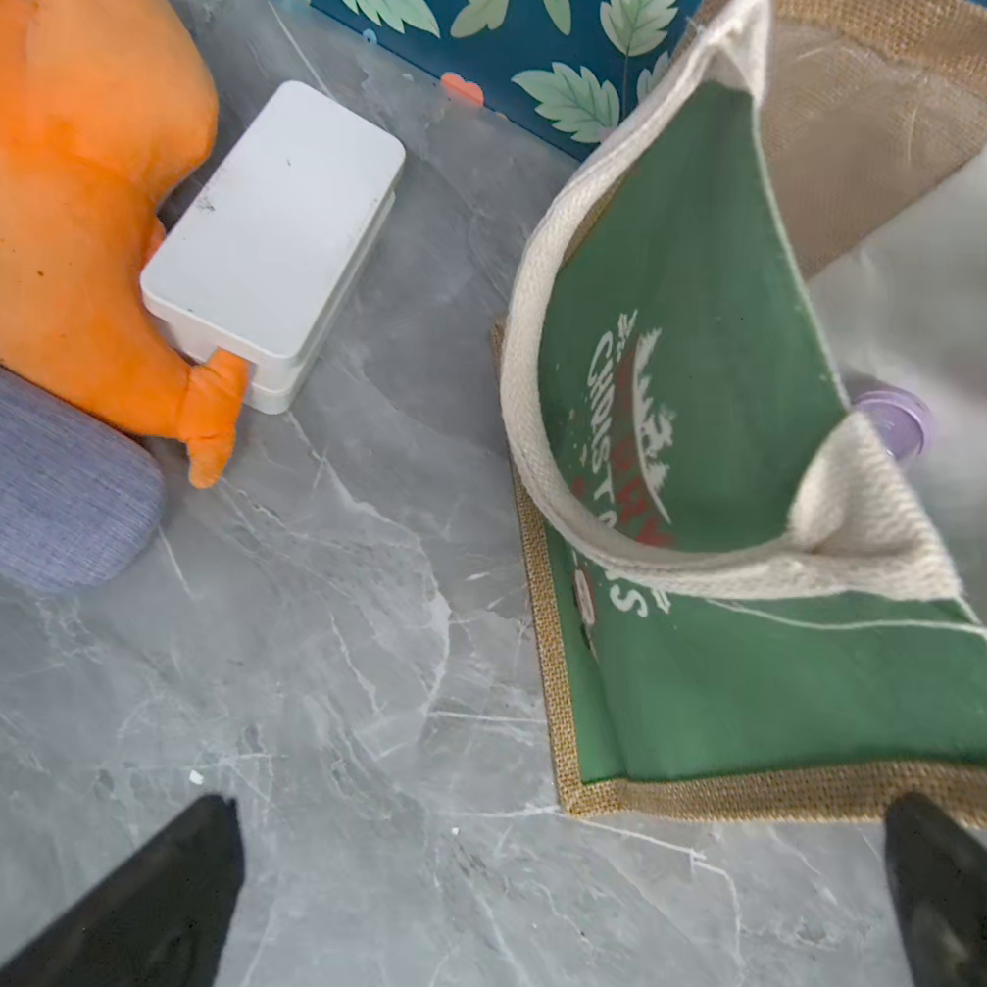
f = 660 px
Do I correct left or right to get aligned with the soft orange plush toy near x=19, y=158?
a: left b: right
a
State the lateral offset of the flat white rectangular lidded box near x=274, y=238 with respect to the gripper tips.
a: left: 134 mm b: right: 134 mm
a
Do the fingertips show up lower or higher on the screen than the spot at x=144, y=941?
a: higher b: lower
a
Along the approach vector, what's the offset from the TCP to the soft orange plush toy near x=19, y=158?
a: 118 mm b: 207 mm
b
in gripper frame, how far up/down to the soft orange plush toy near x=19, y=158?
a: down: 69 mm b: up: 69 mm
b
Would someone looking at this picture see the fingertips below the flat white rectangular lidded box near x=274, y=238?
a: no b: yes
b
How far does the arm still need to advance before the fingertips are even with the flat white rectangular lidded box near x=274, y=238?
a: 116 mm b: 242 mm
b
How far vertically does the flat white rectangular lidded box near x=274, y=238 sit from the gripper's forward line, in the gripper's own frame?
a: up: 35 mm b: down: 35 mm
a
